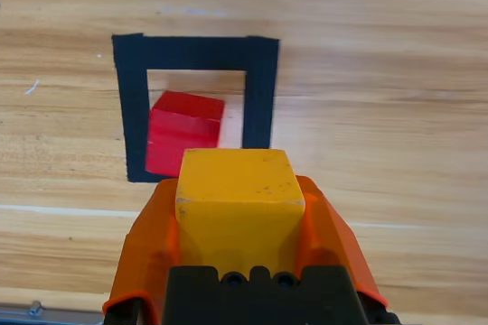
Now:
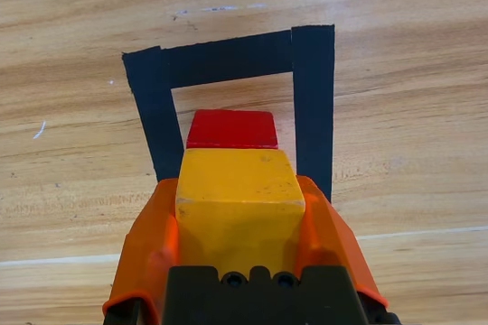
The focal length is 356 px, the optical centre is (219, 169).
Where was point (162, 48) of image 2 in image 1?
[144, 35]
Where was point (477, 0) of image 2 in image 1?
[386, 39]
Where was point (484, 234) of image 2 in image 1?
[388, 232]
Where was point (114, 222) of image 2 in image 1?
[82, 178]
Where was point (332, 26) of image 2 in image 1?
[278, 40]
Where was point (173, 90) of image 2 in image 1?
[148, 71]
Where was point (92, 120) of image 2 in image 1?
[78, 85]
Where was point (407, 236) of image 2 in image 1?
hidden
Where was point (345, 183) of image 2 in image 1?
hidden
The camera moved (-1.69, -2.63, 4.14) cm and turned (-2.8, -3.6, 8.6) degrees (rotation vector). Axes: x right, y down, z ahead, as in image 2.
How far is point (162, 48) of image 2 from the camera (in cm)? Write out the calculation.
In image 1: (144, 35)
Lens distortion: small
With the camera's turn undone = (144, 35) rotated by (2.8, 3.6, -8.6) degrees = (145, 28)
Shift in y = 28 - 48 = -20 px
Pixels from centre = 28 - 169 = -141 px
Depth = (focal length * move down - pixels from centre * move ahead) / shift = (356 * (-2.63) - (-141) * 4.14) / (-20) = (-936.28 - (-583.74)) / (-20) = -352.54 / (-20) = 17.6 cm
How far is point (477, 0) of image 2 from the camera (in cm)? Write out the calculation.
In image 1: (386, 39)
Lens distortion: small
With the camera's turn undone = (386, 39) rotated by (2.8, 3.6, -8.6) degrees = (394, -12)
Shift in x = 394 - 477 = -83 px
Pixels from centre = 394 - 219 = 175 px
Depth = (focal length * move right - pixels from centre * move ahead) / shift = (356 * (-1.69) - 175 * 4.14) / (-83) = (-601.64 - 724.5) / (-83) = -1326.14 / (-83) = 16.0 cm
